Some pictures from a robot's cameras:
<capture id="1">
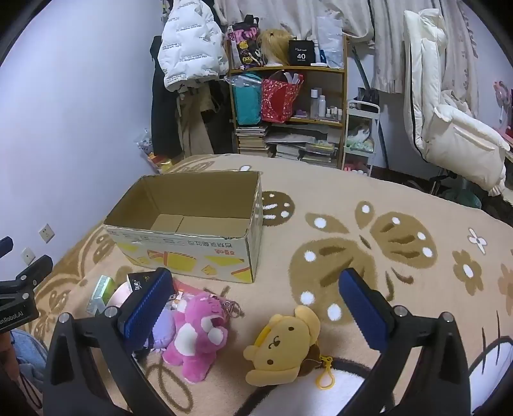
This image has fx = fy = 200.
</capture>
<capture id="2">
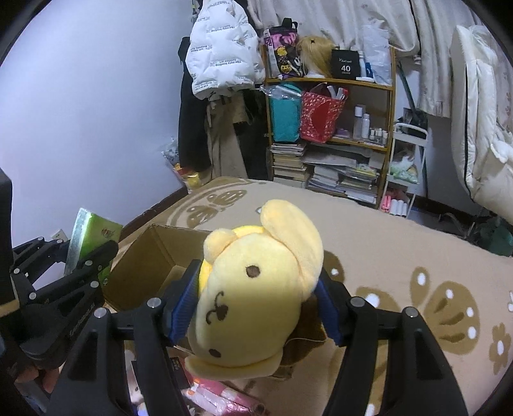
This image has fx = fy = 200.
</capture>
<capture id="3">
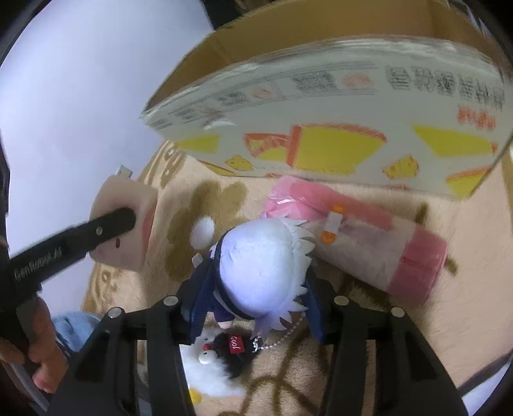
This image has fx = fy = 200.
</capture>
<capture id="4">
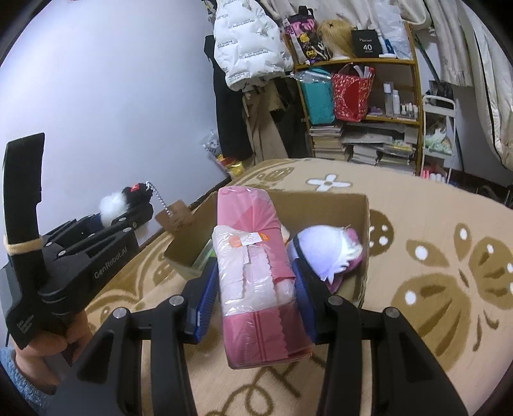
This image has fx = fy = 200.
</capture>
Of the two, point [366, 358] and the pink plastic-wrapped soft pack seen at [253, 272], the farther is point [366, 358].
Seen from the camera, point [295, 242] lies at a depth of 7.5 inches.
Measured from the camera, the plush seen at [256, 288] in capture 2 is 3.2 inches away.
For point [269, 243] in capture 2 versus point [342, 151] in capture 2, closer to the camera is point [269, 243] in capture 2.
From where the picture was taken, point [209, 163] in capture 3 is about 7.3 inches away.
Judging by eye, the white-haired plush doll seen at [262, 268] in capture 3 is 3.8 inches from the camera.
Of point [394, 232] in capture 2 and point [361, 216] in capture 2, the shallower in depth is point [394, 232] in capture 2.
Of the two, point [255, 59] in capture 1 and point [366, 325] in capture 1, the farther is point [255, 59] in capture 1.
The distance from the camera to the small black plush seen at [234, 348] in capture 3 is 4.4 inches.
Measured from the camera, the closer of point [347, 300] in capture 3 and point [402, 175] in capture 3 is point [347, 300] in capture 3.
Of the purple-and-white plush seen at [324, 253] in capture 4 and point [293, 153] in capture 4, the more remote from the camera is point [293, 153] in capture 4.
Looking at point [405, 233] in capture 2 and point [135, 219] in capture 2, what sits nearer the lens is point [405, 233] in capture 2.
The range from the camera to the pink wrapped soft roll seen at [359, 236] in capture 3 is 4.1 inches.
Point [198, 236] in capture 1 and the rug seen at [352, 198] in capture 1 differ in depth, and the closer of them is point [198, 236] in capture 1.
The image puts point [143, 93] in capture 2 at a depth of 34.4 inches.
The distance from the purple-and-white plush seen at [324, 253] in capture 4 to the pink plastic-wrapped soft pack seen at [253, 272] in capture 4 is 3.6 inches.
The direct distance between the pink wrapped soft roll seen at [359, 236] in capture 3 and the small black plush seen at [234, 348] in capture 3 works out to 4.4 inches.
